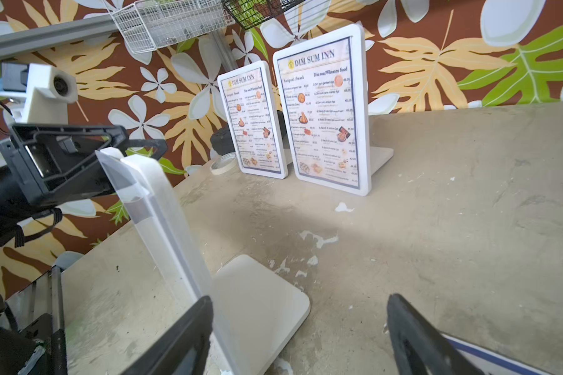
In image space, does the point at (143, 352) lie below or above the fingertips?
below
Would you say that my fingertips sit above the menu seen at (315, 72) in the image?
no
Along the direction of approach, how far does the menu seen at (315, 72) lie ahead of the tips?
28.7 cm
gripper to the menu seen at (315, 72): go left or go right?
right
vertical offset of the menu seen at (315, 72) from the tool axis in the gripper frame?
9.0 cm up
